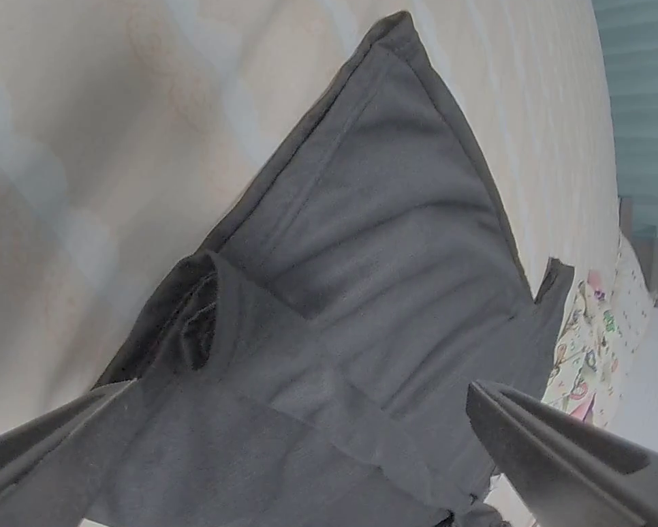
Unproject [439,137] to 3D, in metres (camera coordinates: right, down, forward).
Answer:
(0.070, -0.078, 0.209)

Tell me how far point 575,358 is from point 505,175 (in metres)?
0.478

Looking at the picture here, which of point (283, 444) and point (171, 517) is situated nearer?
point (171, 517)

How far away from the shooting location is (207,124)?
118 millimetres

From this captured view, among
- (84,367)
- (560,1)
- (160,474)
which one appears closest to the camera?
(84,367)

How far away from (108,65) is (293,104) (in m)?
0.076

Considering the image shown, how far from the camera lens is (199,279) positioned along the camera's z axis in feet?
0.408

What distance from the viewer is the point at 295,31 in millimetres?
134

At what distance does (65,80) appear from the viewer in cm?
8.2

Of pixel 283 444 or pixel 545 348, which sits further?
pixel 545 348

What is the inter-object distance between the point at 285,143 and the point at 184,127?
0.044m

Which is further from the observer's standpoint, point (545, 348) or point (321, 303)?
point (545, 348)

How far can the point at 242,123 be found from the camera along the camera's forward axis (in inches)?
5.00

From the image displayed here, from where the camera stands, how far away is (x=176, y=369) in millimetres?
123

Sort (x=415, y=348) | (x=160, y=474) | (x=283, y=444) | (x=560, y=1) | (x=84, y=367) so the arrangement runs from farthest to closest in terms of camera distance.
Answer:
(x=560, y=1), (x=415, y=348), (x=283, y=444), (x=160, y=474), (x=84, y=367)

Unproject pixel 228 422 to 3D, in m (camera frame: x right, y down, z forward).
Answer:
(-0.041, 0.068, 0.142)

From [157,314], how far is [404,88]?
0.167 metres

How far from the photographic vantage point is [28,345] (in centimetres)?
9.0

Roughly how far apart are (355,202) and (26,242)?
135 mm

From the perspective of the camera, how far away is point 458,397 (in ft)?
0.980

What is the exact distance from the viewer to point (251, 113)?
0.423ft

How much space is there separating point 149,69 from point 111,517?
6.71 inches

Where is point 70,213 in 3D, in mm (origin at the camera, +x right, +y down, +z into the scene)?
(-80, -14, 93)
